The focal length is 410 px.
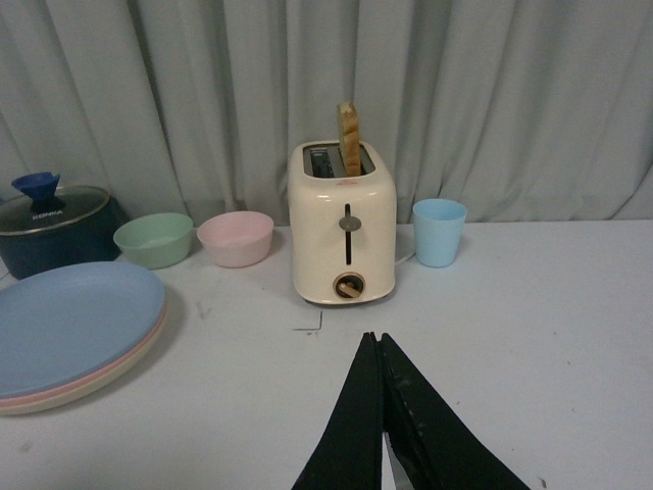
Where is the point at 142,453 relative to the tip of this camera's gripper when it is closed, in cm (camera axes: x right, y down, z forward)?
(-17.1, 15.8, 25.6)

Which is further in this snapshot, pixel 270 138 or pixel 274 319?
pixel 270 138

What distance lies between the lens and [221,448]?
358mm

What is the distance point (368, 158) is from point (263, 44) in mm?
208

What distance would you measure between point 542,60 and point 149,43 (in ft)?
1.809

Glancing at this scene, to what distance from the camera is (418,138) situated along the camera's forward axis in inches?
24.60

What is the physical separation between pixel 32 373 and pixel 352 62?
54.6 cm

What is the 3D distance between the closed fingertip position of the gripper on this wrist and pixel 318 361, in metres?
0.353

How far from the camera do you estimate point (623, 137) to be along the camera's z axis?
0.616 metres

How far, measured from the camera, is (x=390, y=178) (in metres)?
0.481

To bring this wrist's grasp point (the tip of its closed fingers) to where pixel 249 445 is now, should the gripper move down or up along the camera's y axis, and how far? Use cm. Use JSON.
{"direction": "down", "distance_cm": 15.1}

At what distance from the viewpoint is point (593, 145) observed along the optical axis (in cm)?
62.1

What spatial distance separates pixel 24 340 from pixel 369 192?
1.422 ft

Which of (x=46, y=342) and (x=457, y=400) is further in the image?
(x=46, y=342)

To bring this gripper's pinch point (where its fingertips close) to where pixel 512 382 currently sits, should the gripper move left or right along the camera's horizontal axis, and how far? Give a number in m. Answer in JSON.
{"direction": "right", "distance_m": 0.183}

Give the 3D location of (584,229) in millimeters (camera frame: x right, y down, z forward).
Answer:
(435, -35, 681)

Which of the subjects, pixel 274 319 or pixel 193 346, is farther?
pixel 274 319

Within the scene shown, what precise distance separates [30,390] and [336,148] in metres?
0.459

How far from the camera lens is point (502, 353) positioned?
1.474 feet

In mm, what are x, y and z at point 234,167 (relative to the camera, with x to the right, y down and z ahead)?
(-149, -132, 652)

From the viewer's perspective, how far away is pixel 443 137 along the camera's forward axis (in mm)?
614

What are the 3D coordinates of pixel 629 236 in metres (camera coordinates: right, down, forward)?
(0.493, -0.022, 0.657)

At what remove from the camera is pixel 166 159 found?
64.9 cm

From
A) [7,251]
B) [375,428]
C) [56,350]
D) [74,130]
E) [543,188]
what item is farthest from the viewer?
[543,188]

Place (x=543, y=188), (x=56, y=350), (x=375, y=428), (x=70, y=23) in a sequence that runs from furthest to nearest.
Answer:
1. (x=543, y=188)
2. (x=70, y=23)
3. (x=56, y=350)
4. (x=375, y=428)

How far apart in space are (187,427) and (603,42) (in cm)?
69.3

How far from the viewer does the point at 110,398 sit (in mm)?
407
